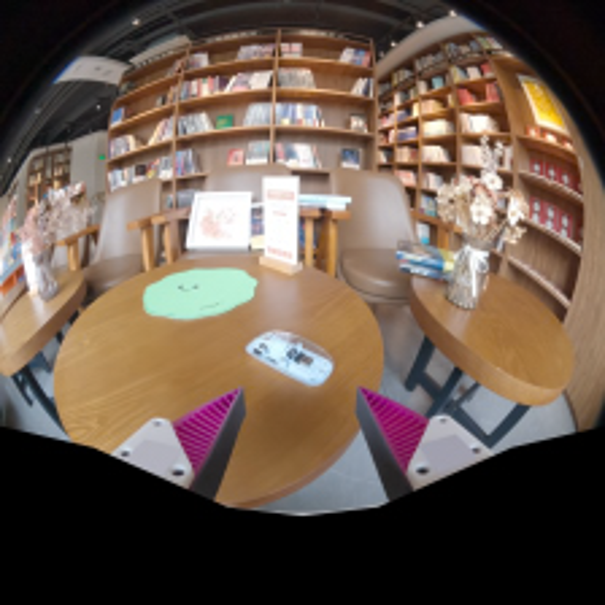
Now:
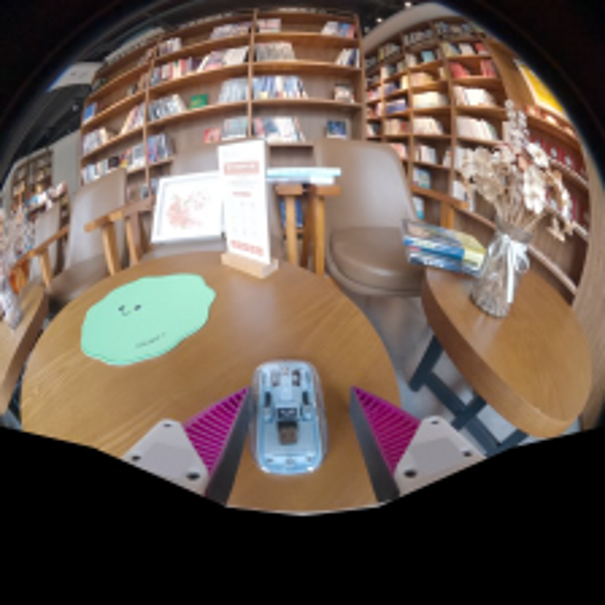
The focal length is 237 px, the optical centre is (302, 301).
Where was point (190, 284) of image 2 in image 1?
[236, 275]
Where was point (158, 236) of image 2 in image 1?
[191, 242]
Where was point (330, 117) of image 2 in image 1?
[345, 145]
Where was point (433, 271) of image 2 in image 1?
[418, 278]
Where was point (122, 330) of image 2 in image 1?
[185, 300]
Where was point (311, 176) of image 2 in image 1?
[327, 203]
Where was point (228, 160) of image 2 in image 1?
[270, 187]
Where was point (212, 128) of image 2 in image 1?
[236, 148]
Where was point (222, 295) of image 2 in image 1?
[261, 284]
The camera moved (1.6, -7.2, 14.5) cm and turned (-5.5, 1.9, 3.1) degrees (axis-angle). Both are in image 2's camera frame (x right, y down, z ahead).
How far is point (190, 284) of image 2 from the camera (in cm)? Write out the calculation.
Same point in image 1: (236, 275)
Lens distortion: too large to triangulate
Estimated depth ≈ 36.1 cm
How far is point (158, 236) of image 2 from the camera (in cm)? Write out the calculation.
Same point in image 1: (191, 242)
Lens distortion: too large to triangulate
Estimated depth ≈ 79.3 cm
